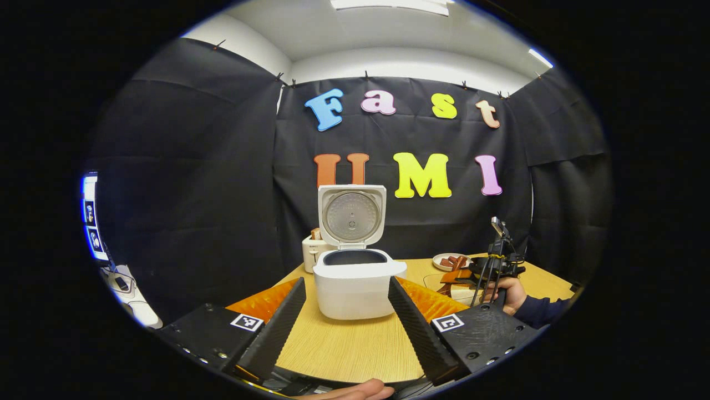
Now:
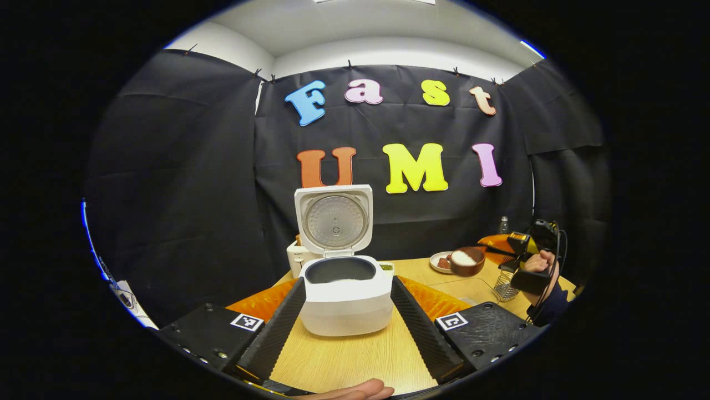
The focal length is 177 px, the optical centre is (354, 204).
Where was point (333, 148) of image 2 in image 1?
[348, 153]
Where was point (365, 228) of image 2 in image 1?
[377, 223]
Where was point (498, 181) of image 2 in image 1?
[498, 190]
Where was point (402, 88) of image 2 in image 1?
[413, 101]
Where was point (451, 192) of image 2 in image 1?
[454, 199]
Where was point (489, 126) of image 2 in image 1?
[492, 139]
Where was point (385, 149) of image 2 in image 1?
[395, 157]
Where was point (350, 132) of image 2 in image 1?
[365, 139]
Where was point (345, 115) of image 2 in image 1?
[360, 123]
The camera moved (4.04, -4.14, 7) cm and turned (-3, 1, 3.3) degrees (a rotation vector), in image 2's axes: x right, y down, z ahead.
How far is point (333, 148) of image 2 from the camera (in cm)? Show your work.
Match in image 1: (348, 153)
Lens distortion: too large to triangulate
Depth by eye ≈ 87.7 cm
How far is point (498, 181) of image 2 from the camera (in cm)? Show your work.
Match in image 1: (498, 190)
Lens distortion: too large to triangulate
Depth by eye ≈ 74.2 cm
